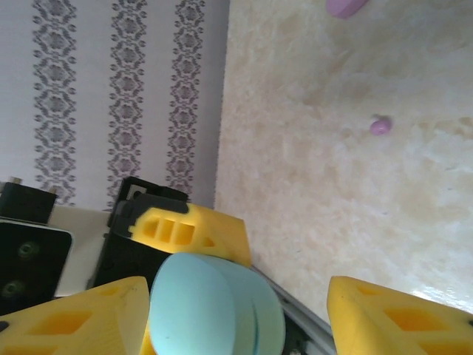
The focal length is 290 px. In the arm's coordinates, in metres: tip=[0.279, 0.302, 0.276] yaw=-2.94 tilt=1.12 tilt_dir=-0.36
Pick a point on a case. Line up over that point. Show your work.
Case: at (215, 306)
Going straight down, the gripper lands at: (239, 290)
Error right in the picture ≈ -0.007 m
Error up in the picture ≈ -0.007 m
Picture right, in the arm's axes = (cos(yaw), sin(yaw)) = (cos(-2.94), sin(-2.94)) = (-0.980, -0.200)
Picture up, in the arm's axes = (-sin(yaw), cos(yaw)) = (0.200, -0.980)
Move = error right × picture right + error up × picture up = -0.007 × (-0.980, -0.200) + (-0.007) × (0.200, -0.980) = (0.005, 0.008) m
Target = tip + move = (0.279, 0.302) + (0.005, 0.008) = (0.284, 0.310) m
Length of the move = √(0.005² + 0.008²) = 0.009 m
Lined up before the move (within 0.02 m)? 0.009 < 0.02, so yes
